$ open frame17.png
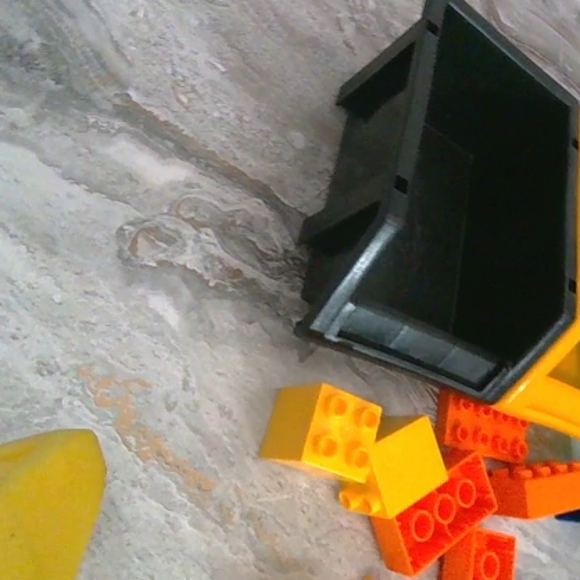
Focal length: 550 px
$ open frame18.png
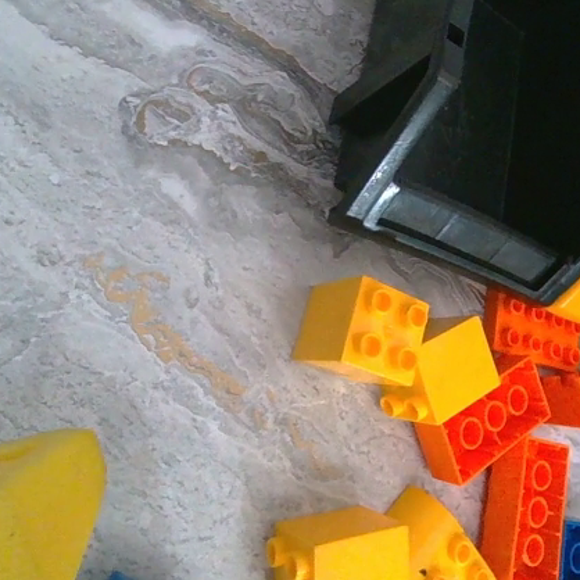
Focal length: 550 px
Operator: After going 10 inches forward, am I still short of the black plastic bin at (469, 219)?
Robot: No.
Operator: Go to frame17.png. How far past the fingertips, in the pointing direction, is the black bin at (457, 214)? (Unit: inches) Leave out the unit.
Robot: 10.1
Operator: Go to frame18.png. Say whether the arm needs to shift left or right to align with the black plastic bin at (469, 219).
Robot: right
